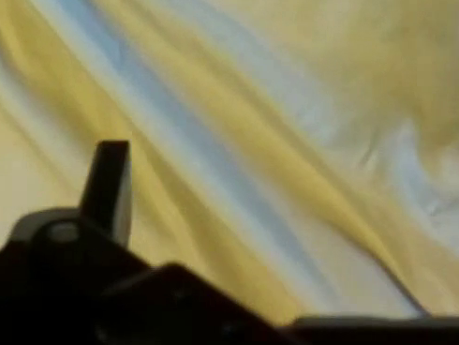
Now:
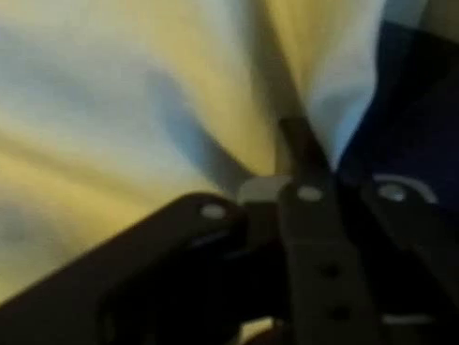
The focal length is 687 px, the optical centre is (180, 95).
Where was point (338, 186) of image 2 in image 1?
on the gripper
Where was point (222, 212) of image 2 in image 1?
on the gripper
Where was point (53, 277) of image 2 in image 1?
on the gripper
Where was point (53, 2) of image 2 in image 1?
out of view
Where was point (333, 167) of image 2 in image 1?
on the gripper
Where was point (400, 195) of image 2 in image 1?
on the gripper
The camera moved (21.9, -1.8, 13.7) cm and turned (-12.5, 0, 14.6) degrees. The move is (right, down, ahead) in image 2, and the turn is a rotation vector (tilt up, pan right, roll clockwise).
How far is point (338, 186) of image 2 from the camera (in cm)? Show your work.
In image 1: it moves with the camera, so can't triangulate
Estimated depth ~ 13.6 cm
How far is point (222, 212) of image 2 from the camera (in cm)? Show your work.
In image 1: it moves with the camera, so can't triangulate
Estimated depth ~ 12.0 cm
